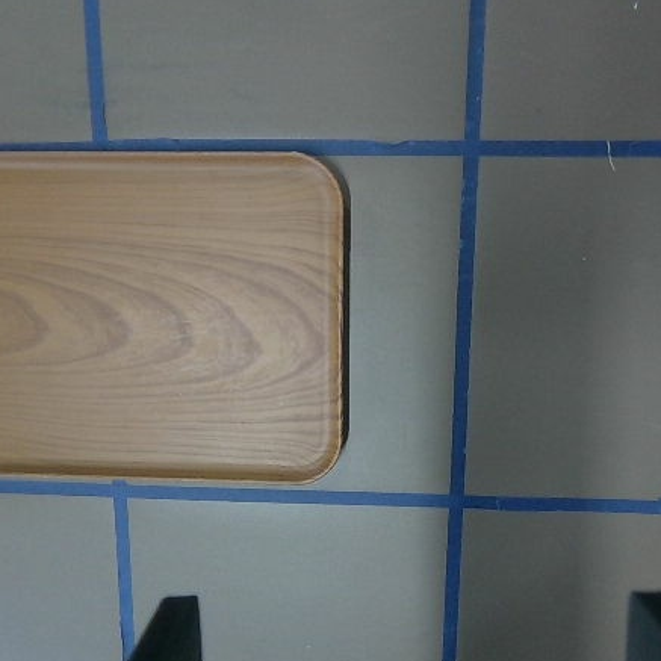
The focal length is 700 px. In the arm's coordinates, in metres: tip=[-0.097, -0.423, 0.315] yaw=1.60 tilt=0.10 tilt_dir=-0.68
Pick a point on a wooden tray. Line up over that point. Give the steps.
Wooden tray: pixel (114, 312)
Where the gripper would land: (405, 357)
Gap right in the image ≈ -0.199 m
Gap up in the image ≈ 0.030 m
Image right, in the arm's axes = (cos(yaw), sin(yaw)) = (cos(1.60), sin(1.60)) = (-0.029, 1.000)
Image up, in the arm's axes = (-sin(yaw), cos(yaw)) = (-1.000, -0.029)
Move = gap right × image right + gap up × image up = -0.199 × (-0.029, 1.000) + 0.030 × (-1.000, -0.029) = (-0.024, -0.200) m
Target = tip + move = (-0.097, -0.423) + (-0.024, -0.200) = (-0.121, -0.623) m
Distance to move = √((-0.024)² + (-0.200)²) = 0.201 m
Lined up before moving (within 0.02 m)? 0.201 ≥ 0.02, so no
